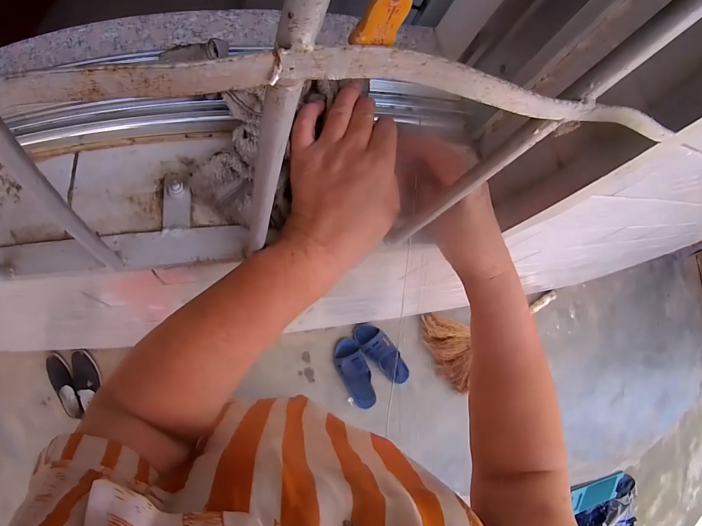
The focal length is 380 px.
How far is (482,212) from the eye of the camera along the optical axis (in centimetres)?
28.1

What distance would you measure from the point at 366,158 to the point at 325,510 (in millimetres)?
234

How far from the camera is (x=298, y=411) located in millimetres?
395

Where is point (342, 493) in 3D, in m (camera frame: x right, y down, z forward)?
(-0.008, 0.148, 0.211)

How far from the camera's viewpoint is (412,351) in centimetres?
137.6

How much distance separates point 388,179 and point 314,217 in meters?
0.060

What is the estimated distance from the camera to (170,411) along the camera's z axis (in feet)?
0.750

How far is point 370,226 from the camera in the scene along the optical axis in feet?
0.902

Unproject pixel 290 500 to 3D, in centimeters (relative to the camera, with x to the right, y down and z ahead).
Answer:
(-3.6, 13.3, 18.0)

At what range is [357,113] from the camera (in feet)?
0.924

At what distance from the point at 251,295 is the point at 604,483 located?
231.5 centimetres

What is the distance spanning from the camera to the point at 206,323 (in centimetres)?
24.6

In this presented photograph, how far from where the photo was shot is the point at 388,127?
0.284 m

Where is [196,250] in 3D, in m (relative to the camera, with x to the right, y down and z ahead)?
(-0.122, -0.010, 0.280)

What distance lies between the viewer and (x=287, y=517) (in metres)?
0.167
